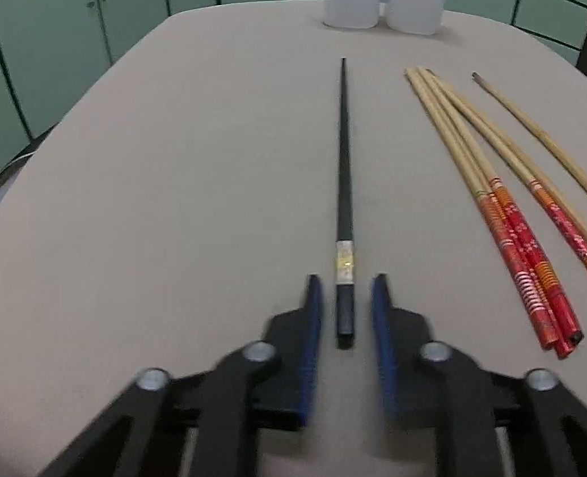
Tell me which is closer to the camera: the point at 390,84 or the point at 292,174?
the point at 292,174

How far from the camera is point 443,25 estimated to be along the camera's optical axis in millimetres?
365

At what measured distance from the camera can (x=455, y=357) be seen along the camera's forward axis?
75 millimetres

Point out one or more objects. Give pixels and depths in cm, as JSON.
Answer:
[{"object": "beige table", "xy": [163, 194], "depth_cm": 17.3}, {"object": "black chopstick", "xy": [345, 166], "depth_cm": 17.1}]

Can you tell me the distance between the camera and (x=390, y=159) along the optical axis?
0.595ft

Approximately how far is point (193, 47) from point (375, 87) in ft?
0.69

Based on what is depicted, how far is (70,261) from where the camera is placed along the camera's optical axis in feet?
0.48

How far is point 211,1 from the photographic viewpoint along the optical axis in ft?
5.61

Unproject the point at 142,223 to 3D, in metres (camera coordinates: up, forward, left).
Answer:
(0.006, 0.161, 0.075)

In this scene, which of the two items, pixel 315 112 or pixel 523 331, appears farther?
pixel 315 112

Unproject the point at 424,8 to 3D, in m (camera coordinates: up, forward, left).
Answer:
(0.260, 0.312, -0.142)

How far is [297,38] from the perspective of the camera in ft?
1.05

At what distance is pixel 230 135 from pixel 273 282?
10.8 cm

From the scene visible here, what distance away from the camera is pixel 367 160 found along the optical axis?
18.1 centimetres

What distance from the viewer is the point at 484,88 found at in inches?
9.51

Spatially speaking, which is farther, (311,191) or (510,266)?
(311,191)

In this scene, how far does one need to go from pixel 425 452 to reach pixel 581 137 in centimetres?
25.7

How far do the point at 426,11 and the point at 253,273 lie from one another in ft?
1.19
